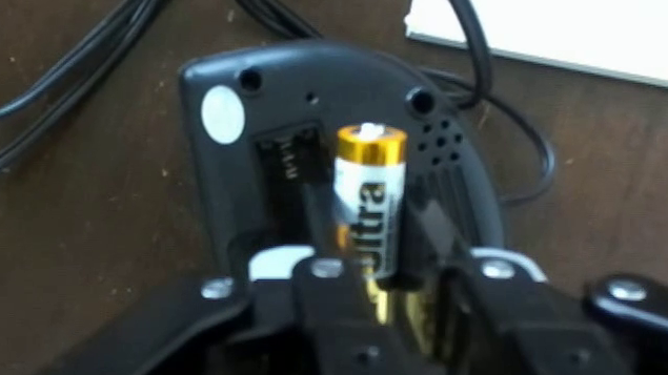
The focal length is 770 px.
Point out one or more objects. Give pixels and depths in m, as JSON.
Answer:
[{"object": "battery", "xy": [370, 202], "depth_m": 0.156}]

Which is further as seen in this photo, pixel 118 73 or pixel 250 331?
pixel 118 73

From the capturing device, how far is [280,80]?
177 millimetres

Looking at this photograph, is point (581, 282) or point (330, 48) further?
point (581, 282)

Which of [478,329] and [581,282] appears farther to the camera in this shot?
[581,282]

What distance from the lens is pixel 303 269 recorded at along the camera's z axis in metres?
0.13

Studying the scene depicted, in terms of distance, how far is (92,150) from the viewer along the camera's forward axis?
21.9 cm

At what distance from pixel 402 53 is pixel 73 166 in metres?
0.10

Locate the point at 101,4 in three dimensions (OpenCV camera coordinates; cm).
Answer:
(-6.8, -5.4, 21.9)

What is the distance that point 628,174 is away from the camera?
0.741 ft

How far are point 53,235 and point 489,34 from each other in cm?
13.7

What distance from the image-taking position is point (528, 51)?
0.22m

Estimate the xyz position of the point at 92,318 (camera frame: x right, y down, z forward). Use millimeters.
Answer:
(-70, 38, 218)

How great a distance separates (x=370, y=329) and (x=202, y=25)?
0.457 ft

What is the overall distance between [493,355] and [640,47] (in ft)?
0.46

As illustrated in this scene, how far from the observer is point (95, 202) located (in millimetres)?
218

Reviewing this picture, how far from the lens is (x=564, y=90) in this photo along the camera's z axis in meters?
0.23

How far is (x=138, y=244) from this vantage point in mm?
219
